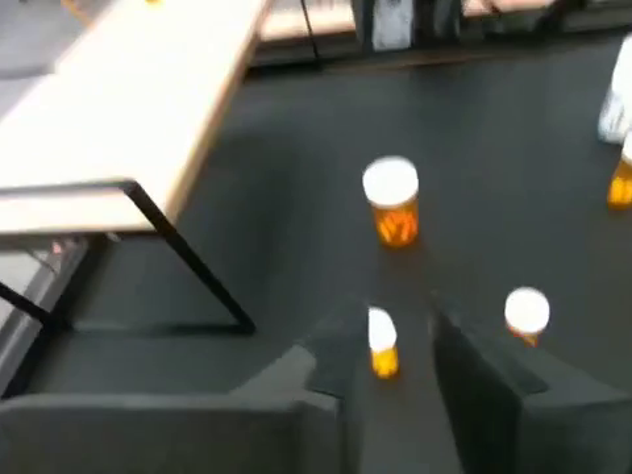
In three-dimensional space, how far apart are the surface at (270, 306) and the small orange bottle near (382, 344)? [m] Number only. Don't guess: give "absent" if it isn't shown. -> 0.141
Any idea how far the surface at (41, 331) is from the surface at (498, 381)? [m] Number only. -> 0.455
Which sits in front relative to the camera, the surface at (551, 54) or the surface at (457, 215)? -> surface at (457, 215)
